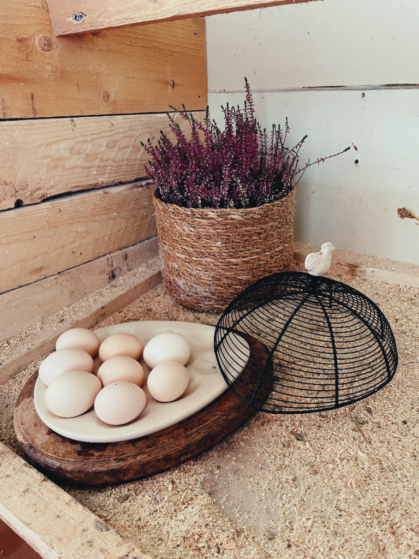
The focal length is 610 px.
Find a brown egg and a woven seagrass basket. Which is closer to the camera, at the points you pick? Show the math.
Brown egg: at (120, 370), depth ≈ 64.8 cm
Woven seagrass basket: at (222, 250), depth ≈ 80.9 cm
Compare the depths: 64.8 < 80.9
Answer: brown egg
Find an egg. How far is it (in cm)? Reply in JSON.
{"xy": [72, 393], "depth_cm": 61.5}
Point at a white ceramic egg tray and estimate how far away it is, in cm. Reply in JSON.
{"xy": [154, 409], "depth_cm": 63.1}
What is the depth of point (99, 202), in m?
0.877
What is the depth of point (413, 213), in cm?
89.6
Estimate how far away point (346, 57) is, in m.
0.872
